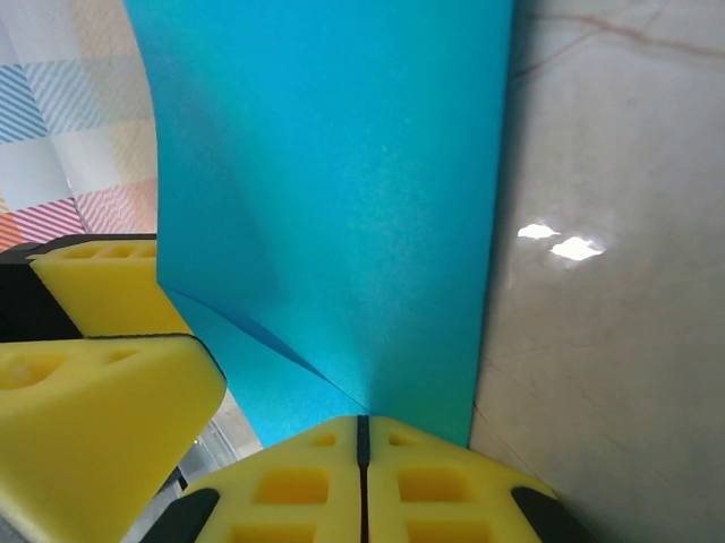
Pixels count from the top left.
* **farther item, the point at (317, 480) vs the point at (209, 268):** the point at (209, 268)
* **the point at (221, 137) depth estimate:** 9.1 centimetres
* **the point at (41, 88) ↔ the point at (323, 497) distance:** 52.2 centimetres
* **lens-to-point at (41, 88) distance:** 43.3 centimetres
